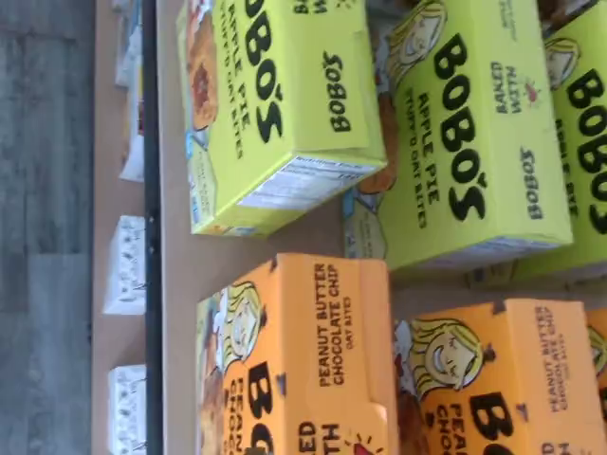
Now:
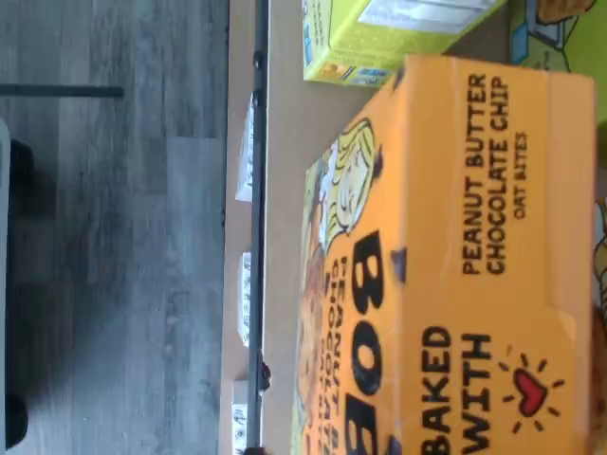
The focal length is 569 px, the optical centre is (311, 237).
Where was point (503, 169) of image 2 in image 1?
[338, 319]
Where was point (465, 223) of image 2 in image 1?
[319, 354]
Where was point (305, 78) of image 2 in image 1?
[193, 232]
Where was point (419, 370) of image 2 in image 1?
[298, 451]
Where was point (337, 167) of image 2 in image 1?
[229, 310]
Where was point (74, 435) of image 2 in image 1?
out of view
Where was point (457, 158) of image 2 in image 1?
[312, 315]
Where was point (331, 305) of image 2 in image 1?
[231, 414]
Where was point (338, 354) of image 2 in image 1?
[239, 450]
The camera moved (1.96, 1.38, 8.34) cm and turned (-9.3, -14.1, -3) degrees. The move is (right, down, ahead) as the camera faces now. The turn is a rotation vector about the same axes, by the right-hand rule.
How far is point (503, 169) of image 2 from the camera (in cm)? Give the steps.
In image 1: (338, 319)
Lens distortion: small
Without the rotation = (338, 319) rotated by (9.3, 14.1, 3) degrees = (480, 232)
Disparity in y = 232 - 169 = 63 px
Pixels from centre = 232 - 237 = -5 px
Depth = (focal length × move down - pixels from centre × move ahead) / disparity = (569 × 1.38 - (-5) × 8.34) / 63 = (785.22 - (-41.7)) / 63 = 826.92 / 63 = 13.1 cm
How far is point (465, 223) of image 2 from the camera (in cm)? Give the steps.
In image 1: (319, 354)
Lens distortion: small
Without the rotation = (319, 354) rotated by (9.3, 14.1, 3) degrees = (457, 266)
Disparity in y = 266 - 223 = 43 px
Pixels from centre = 266 - 237 = 29 px
Depth = (focal length × move down - pixels from centre × move ahead) / disparity = (569 × 1.38 - 29 × 8.34) / 43 = (785.22 - 241.86) / 43 = 543.36 / 43 = 12.6 cm
